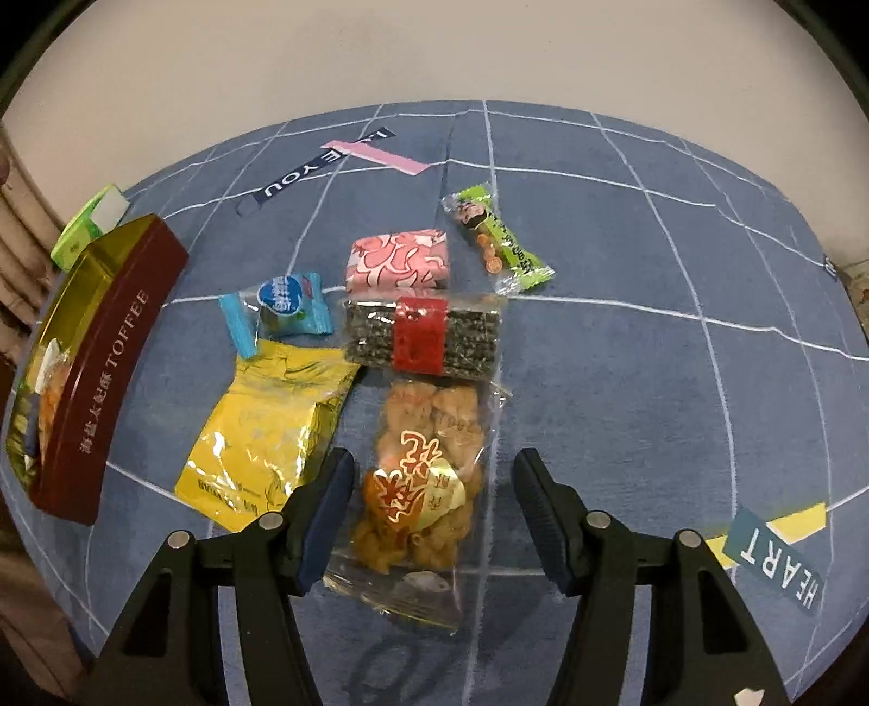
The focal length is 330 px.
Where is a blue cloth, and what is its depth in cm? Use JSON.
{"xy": [625, 380], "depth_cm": 13.6}
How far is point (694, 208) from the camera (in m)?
0.191
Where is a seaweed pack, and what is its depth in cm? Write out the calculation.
Position in the image: (424, 337)
Edge pixels: (345, 330), (498, 338)
Size in pixels = √((498 - 345)² + (338 - 330)²) = 153 px
Real size ≈ 5.6 cm
Depth = focal length × real size / size in pixels = 330 × 5.6 / 153 = 12.1 cm
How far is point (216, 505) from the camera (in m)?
0.112
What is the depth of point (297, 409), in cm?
12.5
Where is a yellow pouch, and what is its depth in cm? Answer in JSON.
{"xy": [266, 429], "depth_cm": 12.0}
